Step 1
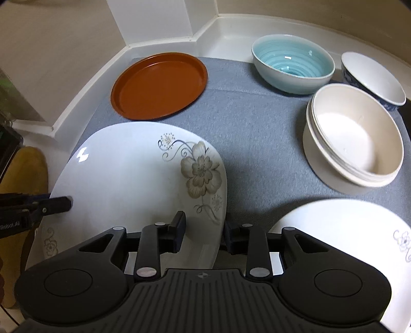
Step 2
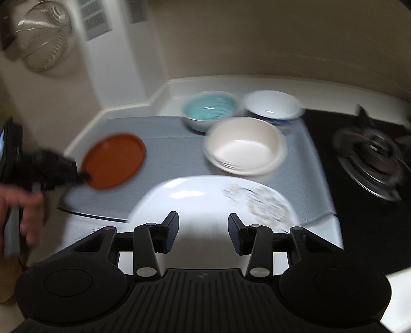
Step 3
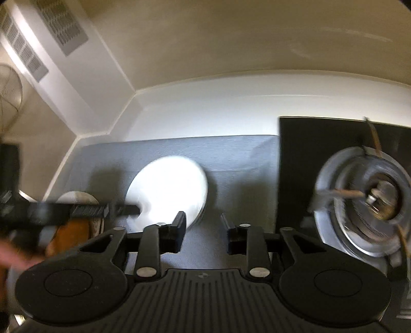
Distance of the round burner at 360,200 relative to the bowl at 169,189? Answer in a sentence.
It's about 10.6 inches.
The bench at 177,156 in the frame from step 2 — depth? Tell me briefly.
Looks like 14.6 inches.
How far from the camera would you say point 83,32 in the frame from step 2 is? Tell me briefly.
Roughly 11.7 inches.
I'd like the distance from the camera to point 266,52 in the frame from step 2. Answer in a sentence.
The depth is 16.9 inches.
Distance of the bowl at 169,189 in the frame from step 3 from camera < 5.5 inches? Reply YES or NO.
NO
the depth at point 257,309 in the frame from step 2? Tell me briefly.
Roughly 1.6 inches.
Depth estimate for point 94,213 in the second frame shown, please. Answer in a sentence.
It's about 11.8 inches away.
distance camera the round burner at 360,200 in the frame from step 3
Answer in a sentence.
It's 7.0 inches away.
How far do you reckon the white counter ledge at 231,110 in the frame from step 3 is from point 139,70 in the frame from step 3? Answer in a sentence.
I'd say 10.2 inches.
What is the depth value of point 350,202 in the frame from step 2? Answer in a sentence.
The camera is 9.7 inches from point 350,202 in the frame from step 2.
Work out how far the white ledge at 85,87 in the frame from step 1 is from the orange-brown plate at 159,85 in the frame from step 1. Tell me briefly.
5.3 inches or so.
